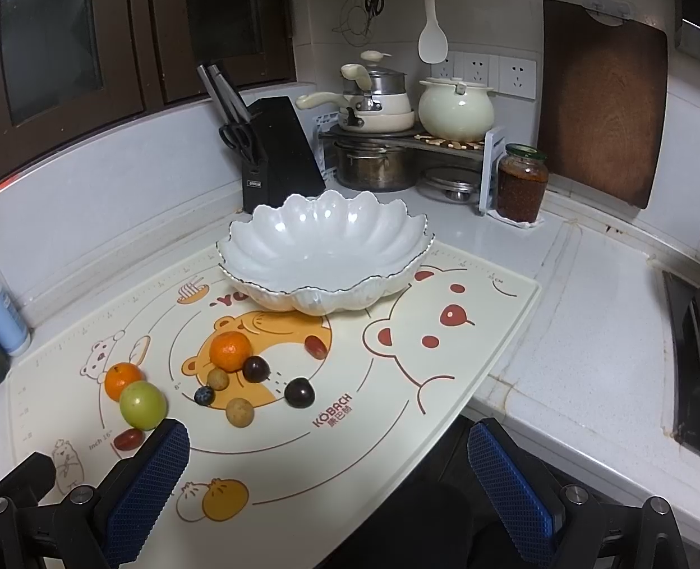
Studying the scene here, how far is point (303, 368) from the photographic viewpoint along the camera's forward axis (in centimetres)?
34.9

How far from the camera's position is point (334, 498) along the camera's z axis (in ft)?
0.768

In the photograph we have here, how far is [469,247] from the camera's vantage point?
1.811 feet

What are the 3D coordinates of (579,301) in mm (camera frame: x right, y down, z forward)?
(336, 16, 427)

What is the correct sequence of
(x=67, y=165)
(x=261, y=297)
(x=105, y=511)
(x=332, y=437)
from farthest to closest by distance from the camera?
(x=67, y=165) > (x=261, y=297) > (x=332, y=437) > (x=105, y=511)

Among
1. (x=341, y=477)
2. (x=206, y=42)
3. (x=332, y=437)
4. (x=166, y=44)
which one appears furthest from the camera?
(x=206, y=42)

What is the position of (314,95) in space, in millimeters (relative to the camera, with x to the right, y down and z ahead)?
(-59, -352, 570)

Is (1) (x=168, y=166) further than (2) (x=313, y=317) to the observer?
Yes

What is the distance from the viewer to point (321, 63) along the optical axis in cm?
73.8

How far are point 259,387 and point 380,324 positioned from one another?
15.6 centimetres

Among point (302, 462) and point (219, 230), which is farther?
point (219, 230)

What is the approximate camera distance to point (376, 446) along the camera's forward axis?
27.2 cm

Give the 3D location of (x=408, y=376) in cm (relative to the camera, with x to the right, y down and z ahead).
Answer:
(6.0, 9.1, 33.5)

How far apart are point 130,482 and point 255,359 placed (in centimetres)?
27.0

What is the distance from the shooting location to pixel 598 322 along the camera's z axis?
391 millimetres

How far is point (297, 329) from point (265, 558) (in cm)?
25.8

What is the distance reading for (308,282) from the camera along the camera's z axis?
464mm

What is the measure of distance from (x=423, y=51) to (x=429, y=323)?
22.96 inches

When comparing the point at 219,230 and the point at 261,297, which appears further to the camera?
the point at 219,230

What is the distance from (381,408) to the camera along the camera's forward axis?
30.6 centimetres

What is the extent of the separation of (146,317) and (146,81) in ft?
1.554

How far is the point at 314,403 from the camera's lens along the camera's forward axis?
313 mm

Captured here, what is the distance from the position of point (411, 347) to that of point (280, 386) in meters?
0.147
